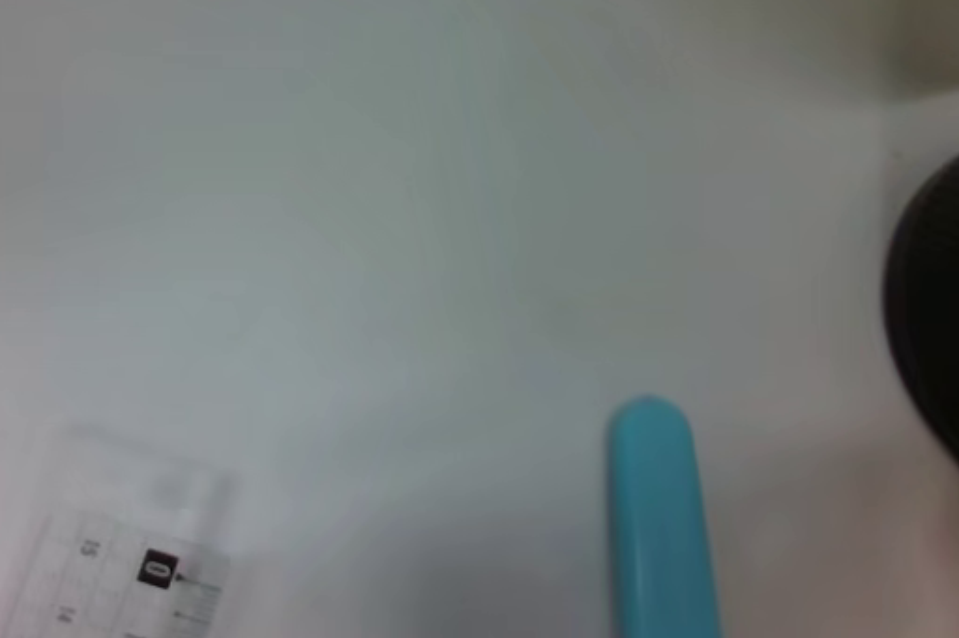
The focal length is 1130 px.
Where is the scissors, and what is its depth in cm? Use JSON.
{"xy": [663, 541], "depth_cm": 19.2}
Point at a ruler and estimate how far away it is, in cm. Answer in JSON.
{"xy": [113, 586], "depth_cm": 17.4}
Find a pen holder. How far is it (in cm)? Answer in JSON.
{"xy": [950, 307], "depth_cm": 20.1}
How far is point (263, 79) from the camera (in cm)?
21.5
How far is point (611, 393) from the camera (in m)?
0.205
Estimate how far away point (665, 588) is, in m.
0.190
